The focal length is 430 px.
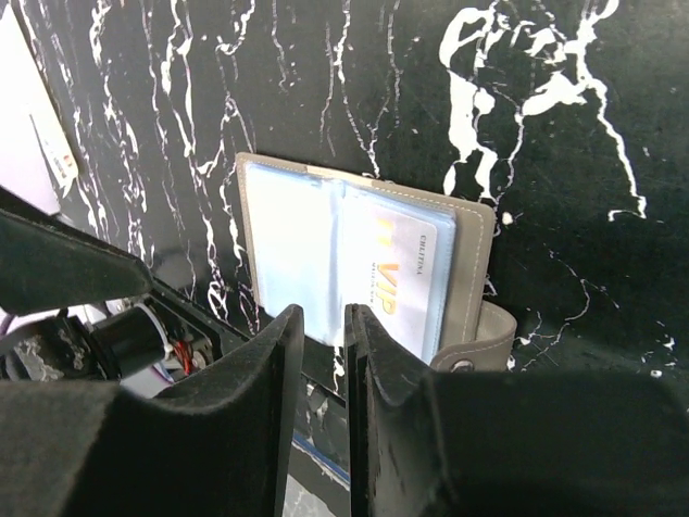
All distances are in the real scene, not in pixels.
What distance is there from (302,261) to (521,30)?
0.147 metres

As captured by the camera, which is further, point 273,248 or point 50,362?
point 50,362

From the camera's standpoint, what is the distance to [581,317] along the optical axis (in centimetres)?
15.4

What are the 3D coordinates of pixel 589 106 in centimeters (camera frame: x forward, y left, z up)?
(13.1, -7.6, 4.7)

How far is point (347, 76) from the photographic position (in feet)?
0.617

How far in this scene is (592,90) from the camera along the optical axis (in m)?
0.129

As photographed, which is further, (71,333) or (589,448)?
(71,333)

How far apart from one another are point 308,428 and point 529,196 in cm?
24.8

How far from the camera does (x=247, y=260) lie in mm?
295

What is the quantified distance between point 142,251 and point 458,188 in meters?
0.351

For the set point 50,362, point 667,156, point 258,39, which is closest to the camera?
point 667,156

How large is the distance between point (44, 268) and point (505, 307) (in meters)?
0.185

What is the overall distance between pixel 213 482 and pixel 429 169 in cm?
14.7

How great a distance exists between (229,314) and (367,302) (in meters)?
0.168

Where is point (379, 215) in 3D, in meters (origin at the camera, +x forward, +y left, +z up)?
(0.188, -0.015, 0.019)

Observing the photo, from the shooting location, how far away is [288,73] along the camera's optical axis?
0.692 ft

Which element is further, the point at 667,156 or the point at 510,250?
the point at 510,250

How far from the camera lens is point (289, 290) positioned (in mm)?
252

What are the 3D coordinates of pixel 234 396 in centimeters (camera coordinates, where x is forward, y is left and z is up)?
(6.5, 1.7, -2.1)

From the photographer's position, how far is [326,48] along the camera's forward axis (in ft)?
0.624

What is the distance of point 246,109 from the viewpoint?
242mm

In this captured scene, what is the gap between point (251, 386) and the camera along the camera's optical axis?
75 millimetres

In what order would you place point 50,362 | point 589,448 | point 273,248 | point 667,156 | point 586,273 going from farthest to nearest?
point 50,362, point 273,248, point 586,273, point 667,156, point 589,448
